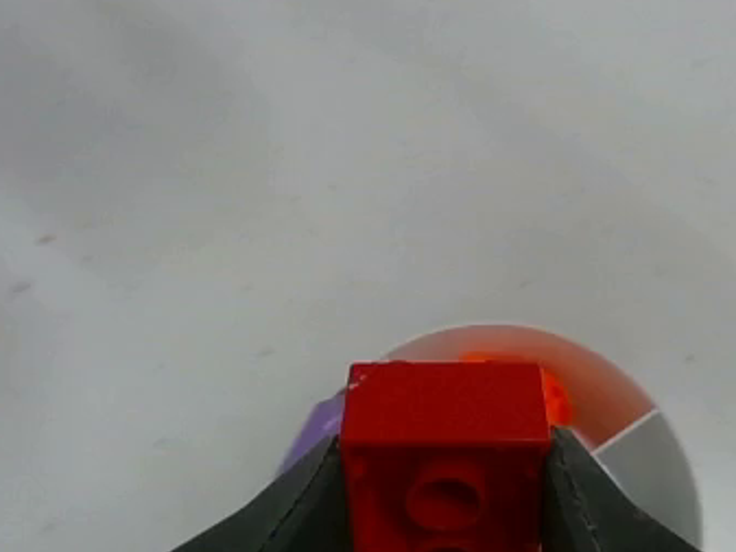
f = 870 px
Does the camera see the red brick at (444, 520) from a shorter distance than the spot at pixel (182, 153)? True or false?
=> true
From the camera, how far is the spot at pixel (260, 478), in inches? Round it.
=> 16 in
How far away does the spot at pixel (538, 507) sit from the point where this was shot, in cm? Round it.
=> 13 cm
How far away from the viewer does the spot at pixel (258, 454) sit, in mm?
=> 403 mm
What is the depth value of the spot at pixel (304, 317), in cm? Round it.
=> 43 cm
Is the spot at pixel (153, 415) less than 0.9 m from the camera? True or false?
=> true
